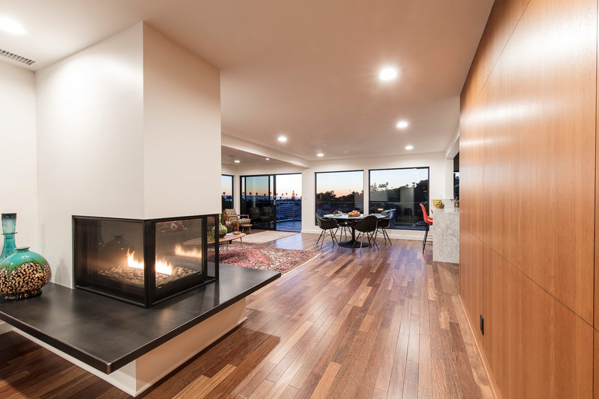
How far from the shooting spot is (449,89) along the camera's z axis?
3024 millimetres

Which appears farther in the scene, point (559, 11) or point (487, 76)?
point (487, 76)

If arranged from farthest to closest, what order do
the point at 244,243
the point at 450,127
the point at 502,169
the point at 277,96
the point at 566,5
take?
the point at 244,243 → the point at 450,127 → the point at 277,96 → the point at 502,169 → the point at 566,5

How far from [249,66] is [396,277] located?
3611mm

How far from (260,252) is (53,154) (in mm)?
3981

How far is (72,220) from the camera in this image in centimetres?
241

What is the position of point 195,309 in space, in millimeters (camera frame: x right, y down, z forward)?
(-751, 814, 1933)

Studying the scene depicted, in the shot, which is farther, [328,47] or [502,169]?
[328,47]

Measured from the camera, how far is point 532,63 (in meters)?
1.08

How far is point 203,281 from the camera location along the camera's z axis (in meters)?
2.44

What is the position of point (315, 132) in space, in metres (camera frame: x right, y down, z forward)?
(0.37, -1.37, 5.24)

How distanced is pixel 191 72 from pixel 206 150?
2.25ft

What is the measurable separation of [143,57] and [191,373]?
2329mm

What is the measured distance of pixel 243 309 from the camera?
2.62 metres

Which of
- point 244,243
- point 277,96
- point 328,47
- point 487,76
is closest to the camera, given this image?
point 487,76

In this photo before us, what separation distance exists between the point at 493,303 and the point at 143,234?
8.34 feet

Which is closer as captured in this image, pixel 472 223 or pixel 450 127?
pixel 472 223

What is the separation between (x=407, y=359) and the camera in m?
1.97

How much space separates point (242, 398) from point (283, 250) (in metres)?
4.49

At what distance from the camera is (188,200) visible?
89.2 inches

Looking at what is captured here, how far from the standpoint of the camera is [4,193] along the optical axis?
8.50 feet

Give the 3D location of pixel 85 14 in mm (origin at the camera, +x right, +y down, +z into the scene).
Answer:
(-1474, -1288, 1898)

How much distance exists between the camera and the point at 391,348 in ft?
6.95
